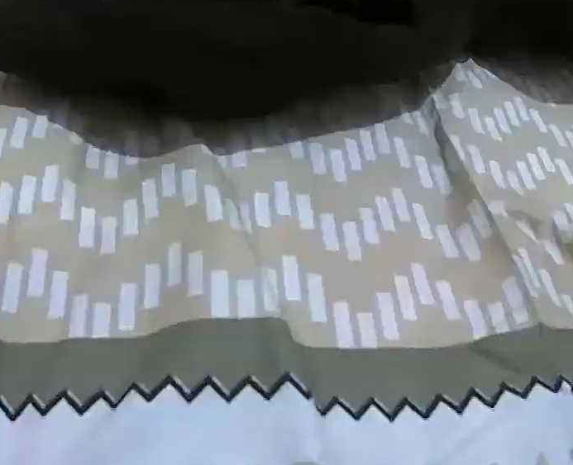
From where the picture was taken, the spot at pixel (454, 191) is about 7.7 inches away.
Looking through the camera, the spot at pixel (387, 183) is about 7.6 inches away.
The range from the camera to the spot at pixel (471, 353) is 6.1 inches.
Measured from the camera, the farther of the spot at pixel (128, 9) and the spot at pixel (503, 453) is the spot at pixel (128, 9).
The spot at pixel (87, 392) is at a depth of 5.4 inches.
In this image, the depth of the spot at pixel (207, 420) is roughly 5.4 inches.
